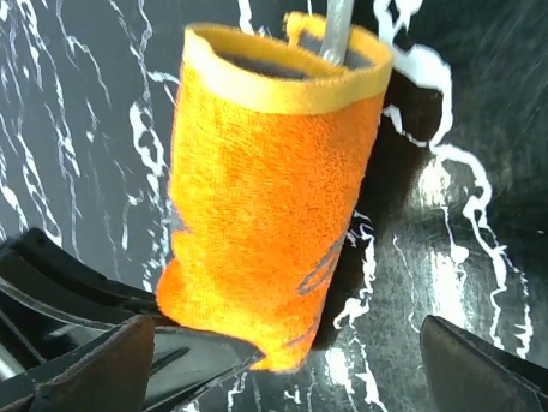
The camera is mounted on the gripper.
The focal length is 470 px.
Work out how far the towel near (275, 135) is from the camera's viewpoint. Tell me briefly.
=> The towel near (275, 135) sits 0.145 m from the camera.
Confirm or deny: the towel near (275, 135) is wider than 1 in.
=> Yes
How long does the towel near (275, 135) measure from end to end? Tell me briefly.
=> Judging from the image, the towel near (275, 135) is about 0.140 m long.
